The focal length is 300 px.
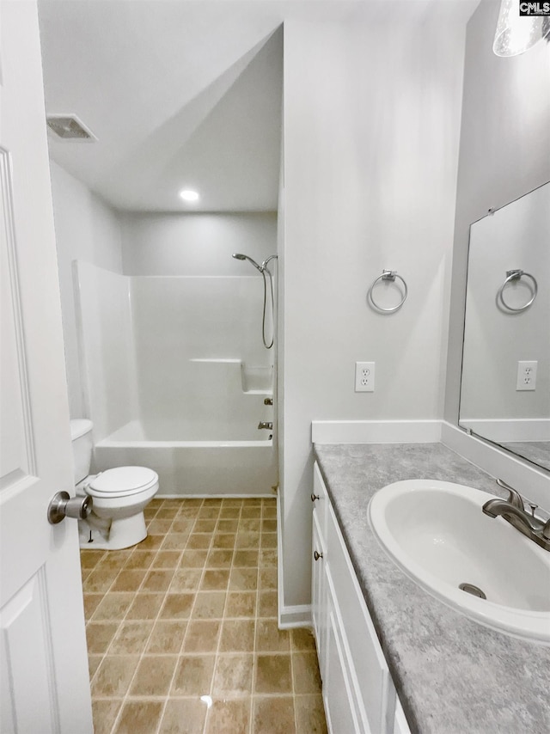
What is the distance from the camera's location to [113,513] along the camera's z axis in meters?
1.83

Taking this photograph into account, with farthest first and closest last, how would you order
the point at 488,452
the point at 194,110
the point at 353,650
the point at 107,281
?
the point at 107,281 > the point at 194,110 > the point at 488,452 > the point at 353,650

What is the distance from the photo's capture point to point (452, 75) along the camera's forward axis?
1135 millimetres

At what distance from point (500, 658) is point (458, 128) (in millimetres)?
1578

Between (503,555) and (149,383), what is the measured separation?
2963 millimetres

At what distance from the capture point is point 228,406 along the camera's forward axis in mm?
3090

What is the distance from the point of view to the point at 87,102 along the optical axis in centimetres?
150

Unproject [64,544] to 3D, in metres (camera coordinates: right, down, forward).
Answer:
(-0.50, 0.42, 0.71)

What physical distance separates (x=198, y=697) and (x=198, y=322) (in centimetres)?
260

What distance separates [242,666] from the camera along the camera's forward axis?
1.22 meters

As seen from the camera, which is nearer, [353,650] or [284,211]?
[353,650]

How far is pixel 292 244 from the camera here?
1.18 metres

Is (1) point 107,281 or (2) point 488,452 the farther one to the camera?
(1) point 107,281

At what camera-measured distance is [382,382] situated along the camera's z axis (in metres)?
1.26

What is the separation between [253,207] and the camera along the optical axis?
9.22 ft

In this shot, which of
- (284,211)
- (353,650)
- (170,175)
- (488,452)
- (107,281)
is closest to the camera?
(353,650)

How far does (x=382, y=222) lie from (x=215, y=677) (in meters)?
1.92

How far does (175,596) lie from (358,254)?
1.88 m

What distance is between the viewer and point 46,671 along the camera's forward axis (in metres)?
0.64

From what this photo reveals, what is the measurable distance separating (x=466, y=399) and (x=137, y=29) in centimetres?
188

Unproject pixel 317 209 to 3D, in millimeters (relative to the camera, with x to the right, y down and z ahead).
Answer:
(166, -615, 1168)

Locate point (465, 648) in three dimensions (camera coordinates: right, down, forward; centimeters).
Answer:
(28, 42, 45)

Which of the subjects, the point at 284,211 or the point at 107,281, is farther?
the point at 107,281
